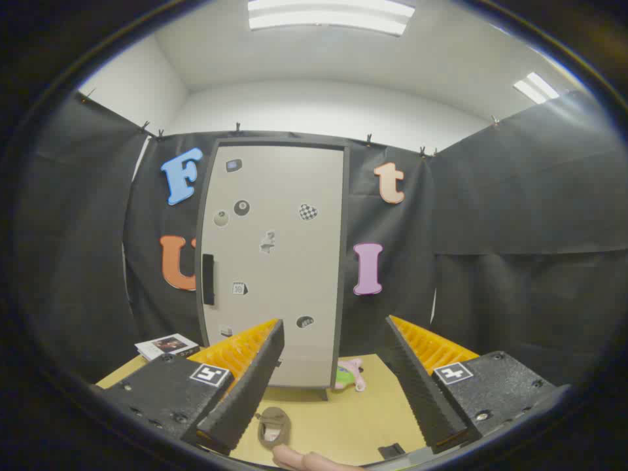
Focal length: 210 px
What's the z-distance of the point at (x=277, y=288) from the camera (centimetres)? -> The camera is 48.8 centimetres from the point at (x=277, y=288).
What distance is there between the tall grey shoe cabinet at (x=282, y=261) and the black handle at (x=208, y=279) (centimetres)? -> It's about 19.5 centimetres.
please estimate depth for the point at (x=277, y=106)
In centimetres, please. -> Its depth is about 127.0 centimetres.
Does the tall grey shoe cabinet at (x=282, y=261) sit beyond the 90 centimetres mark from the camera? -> No.
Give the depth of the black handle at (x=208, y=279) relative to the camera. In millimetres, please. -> Estimated at 470 millimetres.
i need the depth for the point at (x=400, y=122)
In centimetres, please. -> Roughly 133.4 centimetres from the viewpoint.
